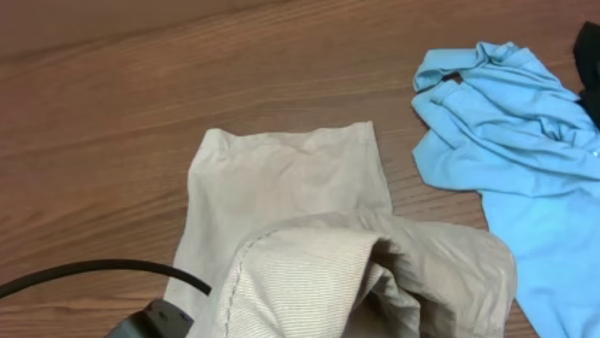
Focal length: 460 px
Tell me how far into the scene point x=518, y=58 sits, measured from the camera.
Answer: Point x=518, y=58 sits about 522 millimeters away.
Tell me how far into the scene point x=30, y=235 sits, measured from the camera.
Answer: Point x=30, y=235 sits about 581 millimeters away.
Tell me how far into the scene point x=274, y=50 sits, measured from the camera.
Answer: Point x=274, y=50 sits about 618 millimeters away.
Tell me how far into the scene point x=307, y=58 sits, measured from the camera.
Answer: Point x=307, y=58 sits about 604 millimeters away.
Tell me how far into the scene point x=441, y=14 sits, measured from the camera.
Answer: Point x=441, y=14 sits about 591 millimeters away.
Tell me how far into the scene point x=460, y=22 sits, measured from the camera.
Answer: Point x=460, y=22 sits about 583 millimeters away.
